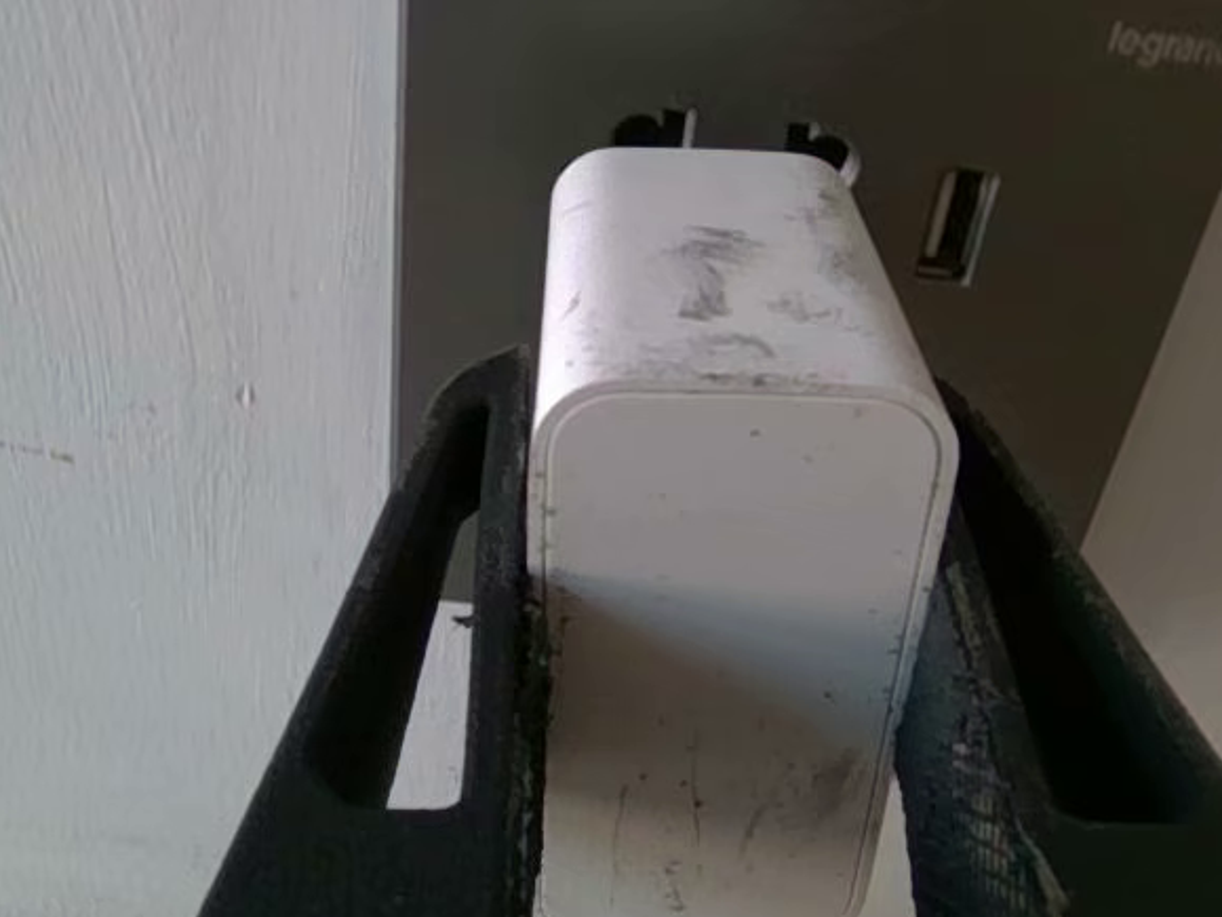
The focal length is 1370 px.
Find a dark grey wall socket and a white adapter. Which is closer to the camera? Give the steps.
Dark grey wall socket: pixel (1067, 169), depth ~ 14.3 cm
White adapter: pixel (736, 635), depth ~ 9.9 cm
Comparison: 9.9 < 14.3
Closer: white adapter
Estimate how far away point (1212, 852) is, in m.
0.073
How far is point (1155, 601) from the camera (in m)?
0.185
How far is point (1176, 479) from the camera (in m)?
0.174
